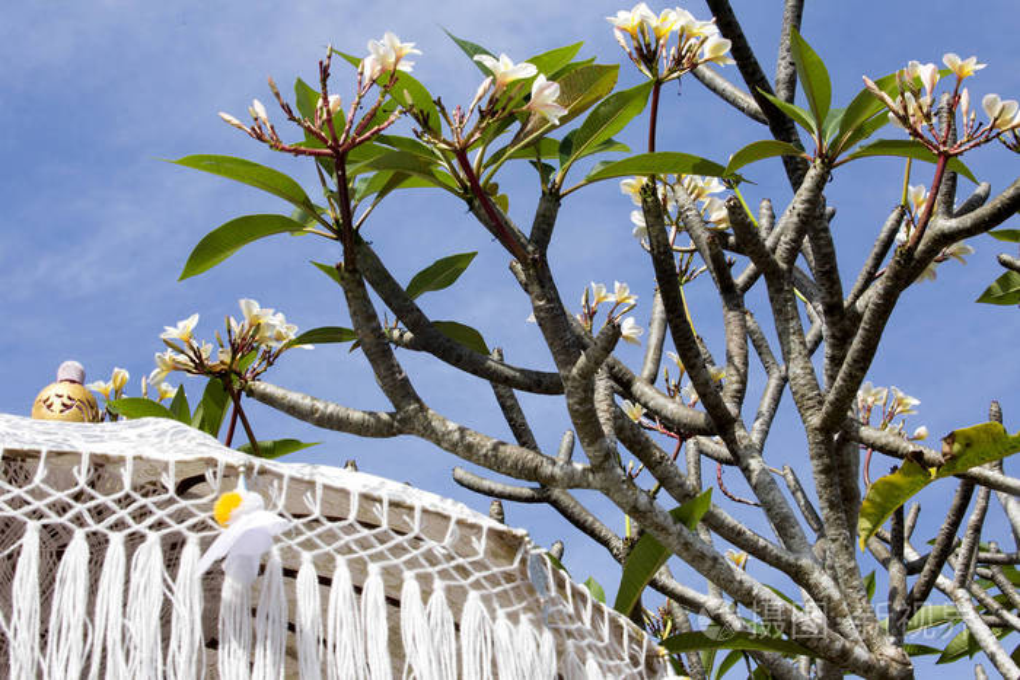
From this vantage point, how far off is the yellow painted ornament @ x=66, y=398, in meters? 1.785 meters
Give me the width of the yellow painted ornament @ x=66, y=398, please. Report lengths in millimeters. 69 millimeters
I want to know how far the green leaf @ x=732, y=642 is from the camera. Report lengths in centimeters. 170.2 centimeters
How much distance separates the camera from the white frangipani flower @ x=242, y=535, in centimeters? 129.2 centimeters
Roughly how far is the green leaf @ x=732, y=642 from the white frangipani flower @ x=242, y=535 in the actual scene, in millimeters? 655 millimeters
